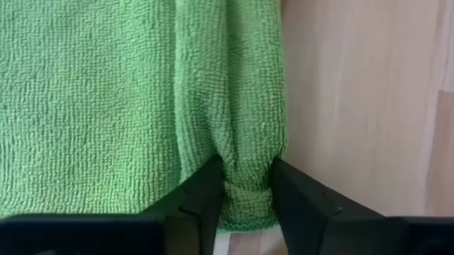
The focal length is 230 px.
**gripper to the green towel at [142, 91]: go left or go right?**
I'd say left.

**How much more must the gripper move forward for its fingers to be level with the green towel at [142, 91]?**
Approximately 0.3 inches.

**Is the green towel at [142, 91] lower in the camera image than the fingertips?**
No.

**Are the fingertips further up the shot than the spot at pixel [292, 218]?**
Yes.

